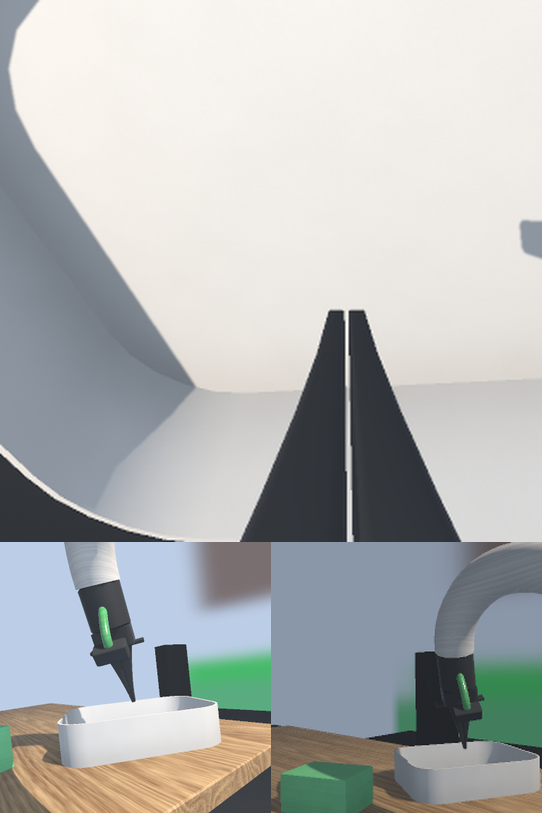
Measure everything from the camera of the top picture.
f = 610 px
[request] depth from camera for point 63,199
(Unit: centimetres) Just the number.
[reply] 22.5
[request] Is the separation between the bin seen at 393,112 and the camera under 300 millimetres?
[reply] yes
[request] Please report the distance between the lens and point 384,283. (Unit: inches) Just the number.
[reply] 8.6
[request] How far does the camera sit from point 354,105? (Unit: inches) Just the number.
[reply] 6.7
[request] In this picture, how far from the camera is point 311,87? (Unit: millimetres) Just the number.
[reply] 169
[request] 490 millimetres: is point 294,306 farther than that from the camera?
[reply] no
